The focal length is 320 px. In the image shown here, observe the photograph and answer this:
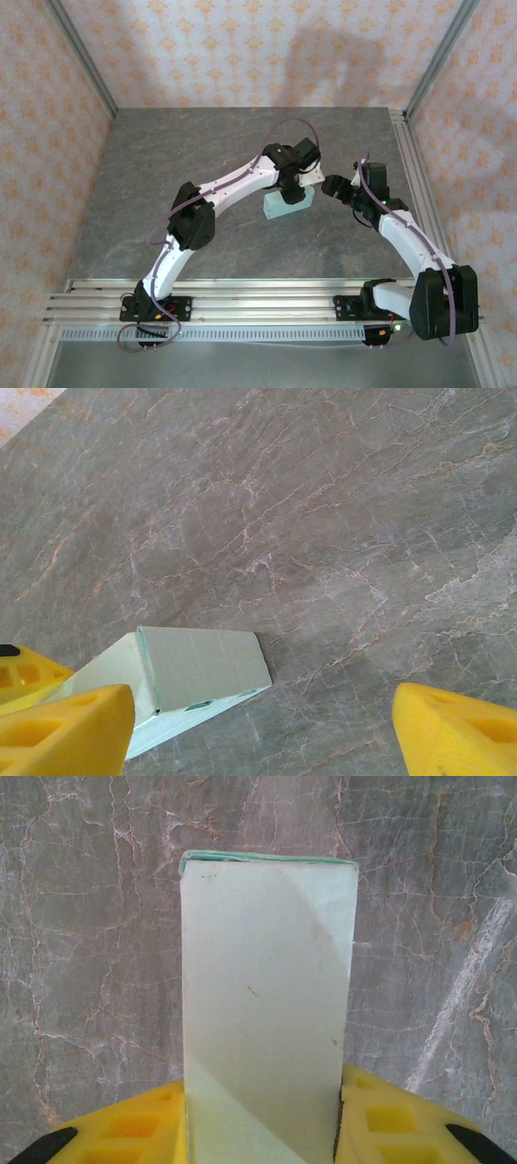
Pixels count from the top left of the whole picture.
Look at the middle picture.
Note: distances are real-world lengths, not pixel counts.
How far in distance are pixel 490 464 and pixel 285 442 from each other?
140mm

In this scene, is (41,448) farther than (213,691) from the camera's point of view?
Yes

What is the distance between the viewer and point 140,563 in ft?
1.032

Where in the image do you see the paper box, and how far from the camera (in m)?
(201, 667), 0.165 m

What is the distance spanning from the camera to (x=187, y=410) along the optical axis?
32.1 centimetres

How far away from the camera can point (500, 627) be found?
16.0cm

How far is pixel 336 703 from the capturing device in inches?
7.64

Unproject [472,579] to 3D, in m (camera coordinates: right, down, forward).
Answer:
(0.115, 0.000, 0.170)

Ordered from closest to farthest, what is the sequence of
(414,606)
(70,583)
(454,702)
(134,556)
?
(454,702), (414,606), (134,556), (70,583)

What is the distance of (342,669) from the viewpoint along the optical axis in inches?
7.73

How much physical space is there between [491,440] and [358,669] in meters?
0.152

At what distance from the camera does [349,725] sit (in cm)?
18.8

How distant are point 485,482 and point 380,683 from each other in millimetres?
128

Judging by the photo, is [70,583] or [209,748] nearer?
[209,748]

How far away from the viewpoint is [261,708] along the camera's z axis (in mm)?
219

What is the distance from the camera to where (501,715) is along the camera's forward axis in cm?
7.1

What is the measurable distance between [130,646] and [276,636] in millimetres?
107

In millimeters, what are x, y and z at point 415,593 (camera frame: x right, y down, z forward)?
(90, 8, 183)
